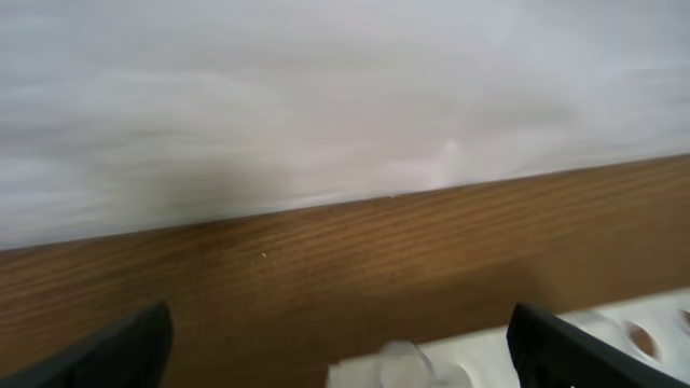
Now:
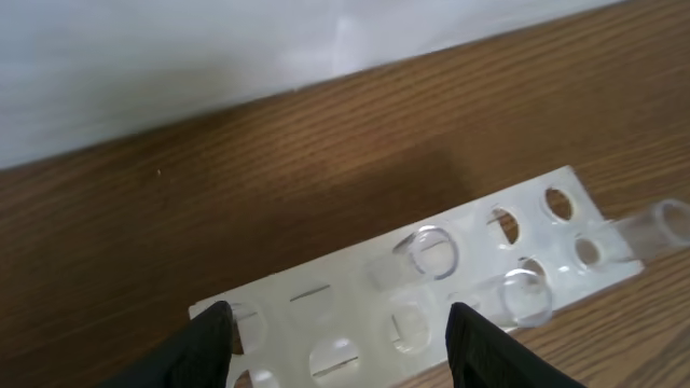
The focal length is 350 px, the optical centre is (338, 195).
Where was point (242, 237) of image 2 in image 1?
[337, 330]
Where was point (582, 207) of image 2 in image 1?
out of view
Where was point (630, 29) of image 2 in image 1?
out of view
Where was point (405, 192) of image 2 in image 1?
[501, 307]
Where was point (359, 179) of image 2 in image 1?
[454, 287]
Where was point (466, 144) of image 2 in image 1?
[558, 267]
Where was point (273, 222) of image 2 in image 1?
[369, 319]
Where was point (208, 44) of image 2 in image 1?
[338, 149]
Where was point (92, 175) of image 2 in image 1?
[203, 248]
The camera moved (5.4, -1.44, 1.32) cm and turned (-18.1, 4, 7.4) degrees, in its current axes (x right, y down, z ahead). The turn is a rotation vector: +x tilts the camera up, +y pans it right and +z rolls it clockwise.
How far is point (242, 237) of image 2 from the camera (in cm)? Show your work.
In image 1: (337, 330)
Lens distortion: small
Without the rotation = (337, 330) rotated by (18.1, -4, -7.4) degrees = (323, 214)
Shift in x = 323 - 242 = 81 px
Pixels from centre = 323 - 338 = -15 px
Depth = (focal length · move right - pixels from centre · move ahead) / shift = (350 · 5.4 - (-15) · 1.32) / 81 = (1890 - (-19.8)) / 81 = 1909.8 / 81 = 23.6 cm
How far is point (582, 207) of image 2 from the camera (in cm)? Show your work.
In image 1: out of view, so can't triangulate
Depth ≈ 15.8 cm
